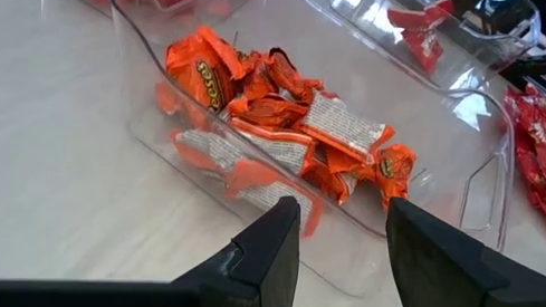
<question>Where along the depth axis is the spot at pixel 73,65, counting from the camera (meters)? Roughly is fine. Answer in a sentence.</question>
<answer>The spot at pixel 73,65 lies at roughly 0.29m from the camera.</answer>
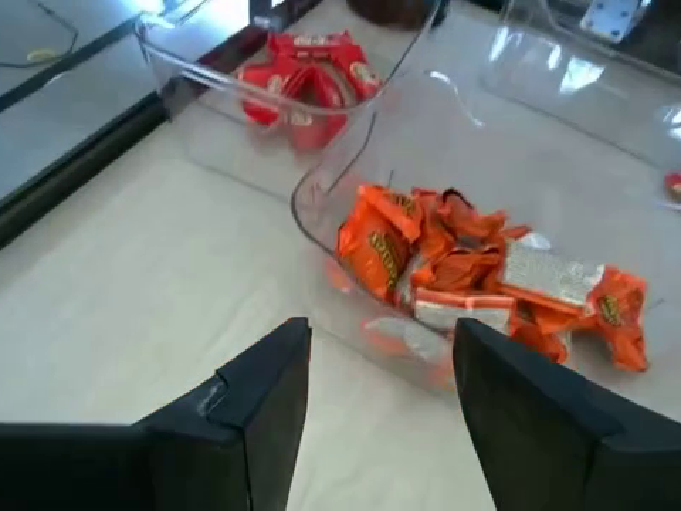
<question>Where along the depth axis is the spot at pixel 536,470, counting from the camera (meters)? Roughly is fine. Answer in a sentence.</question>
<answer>The spot at pixel 536,470 lies at roughly 0.07m from the camera.</answer>
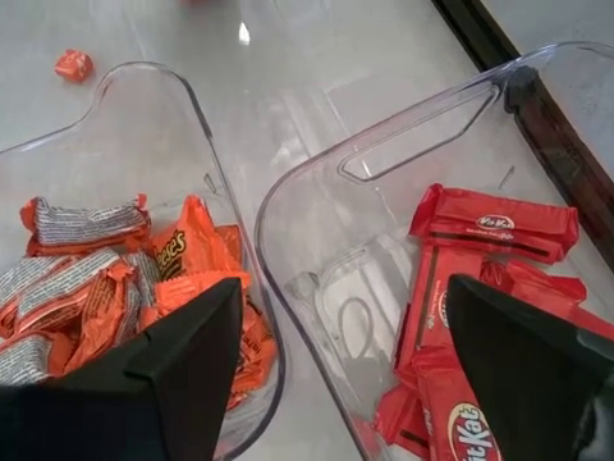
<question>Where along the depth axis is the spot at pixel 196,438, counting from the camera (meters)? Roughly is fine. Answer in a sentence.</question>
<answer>The spot at pixel 196,438 lies at roughly 0.07m from the camera.</answer>
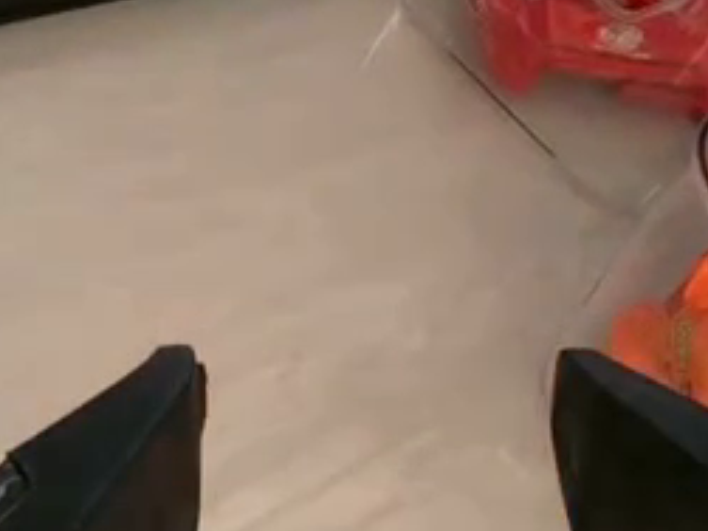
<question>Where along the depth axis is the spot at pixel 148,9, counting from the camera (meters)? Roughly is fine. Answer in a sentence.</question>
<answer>The spot at pixel 148,9 lies at roughly 0.34m from the camera.</answer>
